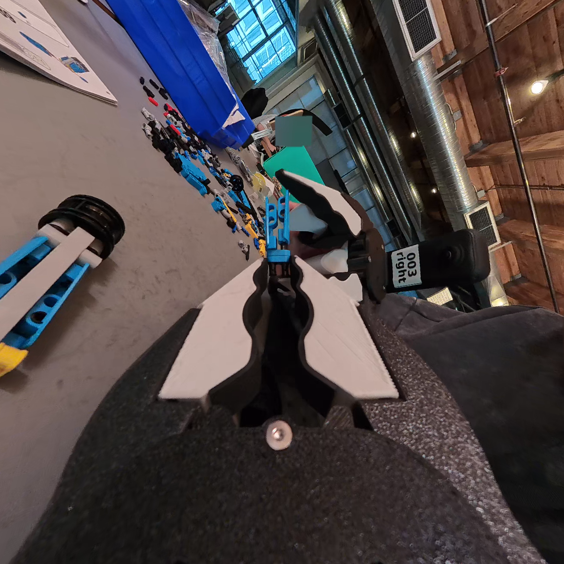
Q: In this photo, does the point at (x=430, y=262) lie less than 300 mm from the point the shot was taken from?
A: Yes
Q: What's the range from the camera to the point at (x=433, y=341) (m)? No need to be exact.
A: I'd say 0.31 m.
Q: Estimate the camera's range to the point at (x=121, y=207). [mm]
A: It's about 184 mm away.
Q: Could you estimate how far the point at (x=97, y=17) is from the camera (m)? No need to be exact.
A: About 0.33 m from the camera.
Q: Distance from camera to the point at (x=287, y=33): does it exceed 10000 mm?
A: No
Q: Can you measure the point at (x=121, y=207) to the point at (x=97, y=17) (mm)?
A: roughly 369 mm
